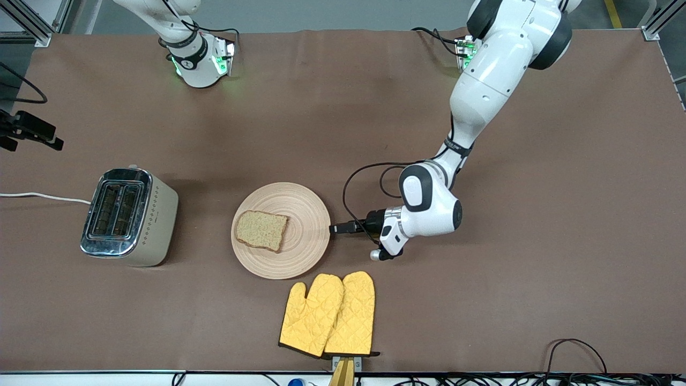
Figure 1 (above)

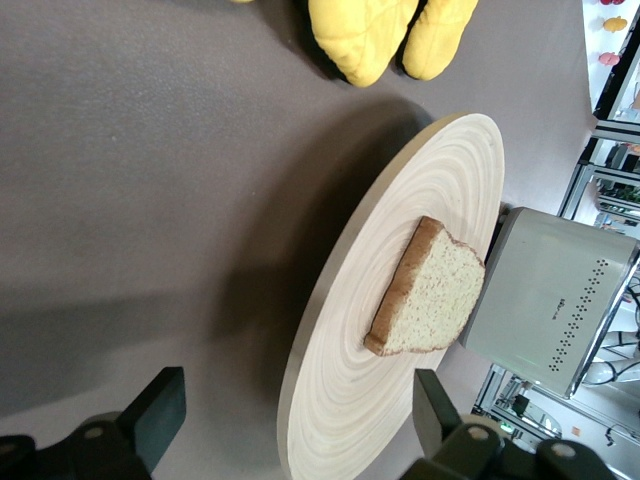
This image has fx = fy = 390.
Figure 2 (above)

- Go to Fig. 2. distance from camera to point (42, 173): 111 mm.
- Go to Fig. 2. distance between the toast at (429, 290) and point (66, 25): 288 mm.
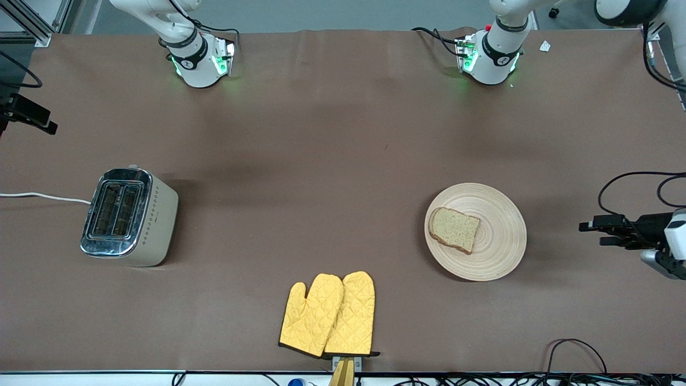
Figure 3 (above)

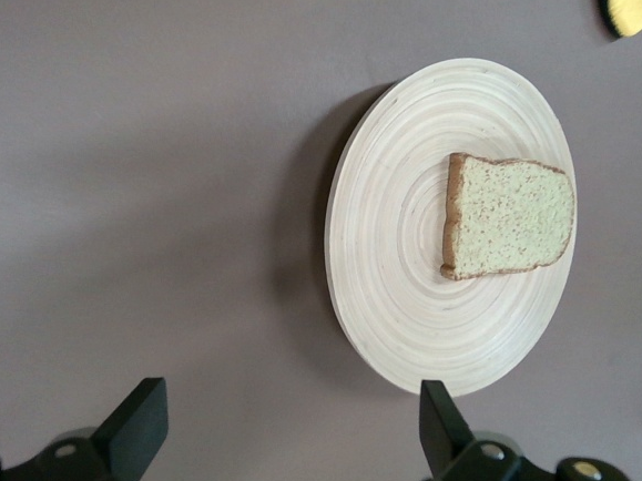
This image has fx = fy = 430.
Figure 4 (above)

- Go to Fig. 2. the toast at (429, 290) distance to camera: 324 mm.
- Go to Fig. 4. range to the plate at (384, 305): 370 mm.
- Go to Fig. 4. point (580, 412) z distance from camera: 572 mm.
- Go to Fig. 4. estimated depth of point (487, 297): 438 mm.
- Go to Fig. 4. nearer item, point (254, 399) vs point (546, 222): Point (254, 399).
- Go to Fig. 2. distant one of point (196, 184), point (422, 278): Point (422, 278).
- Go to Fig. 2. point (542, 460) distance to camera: 95 mm.
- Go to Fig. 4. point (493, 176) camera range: 400 mm.
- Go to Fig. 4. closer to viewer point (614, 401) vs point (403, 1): Point (403, 1).
